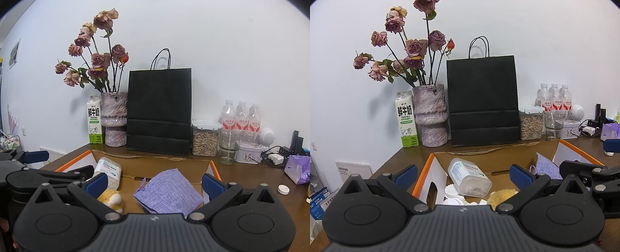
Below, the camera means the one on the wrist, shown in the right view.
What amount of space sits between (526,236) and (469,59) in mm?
551

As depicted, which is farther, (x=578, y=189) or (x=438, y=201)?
(x=438, y=201)

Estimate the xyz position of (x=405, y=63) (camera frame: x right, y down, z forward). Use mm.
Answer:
(-190, -216, 415)

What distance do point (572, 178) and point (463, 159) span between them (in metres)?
0.27

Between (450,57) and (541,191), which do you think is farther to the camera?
(450,57)

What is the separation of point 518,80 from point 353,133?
1.00m

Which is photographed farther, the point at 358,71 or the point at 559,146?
the point at 358,71

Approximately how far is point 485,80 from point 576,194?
1.637 ft

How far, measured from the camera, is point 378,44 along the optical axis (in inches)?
16.04

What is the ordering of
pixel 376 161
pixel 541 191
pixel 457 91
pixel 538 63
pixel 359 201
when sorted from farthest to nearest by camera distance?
pixel 376 161, pixel 538 63, pixel 457 91, pixel 541 191, pixel 359 201

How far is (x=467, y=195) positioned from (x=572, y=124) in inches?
21.09

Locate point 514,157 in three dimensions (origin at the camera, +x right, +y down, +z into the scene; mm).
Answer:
(125, 68, 340)

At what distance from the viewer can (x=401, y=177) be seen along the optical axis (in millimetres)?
109

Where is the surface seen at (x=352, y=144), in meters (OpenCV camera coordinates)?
(-0.743, 0.095, 0.752)

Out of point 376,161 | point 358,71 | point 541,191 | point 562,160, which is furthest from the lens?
point 376,161

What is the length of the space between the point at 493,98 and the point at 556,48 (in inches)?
18.17

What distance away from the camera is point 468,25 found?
0.55 meters

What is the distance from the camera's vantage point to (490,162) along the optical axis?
344 mm

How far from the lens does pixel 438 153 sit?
0.33 metres

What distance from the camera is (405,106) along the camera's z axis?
1.846 feet

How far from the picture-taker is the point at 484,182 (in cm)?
26.4

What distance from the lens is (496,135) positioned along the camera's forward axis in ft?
1.78

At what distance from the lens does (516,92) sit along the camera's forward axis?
49.7 centimetres
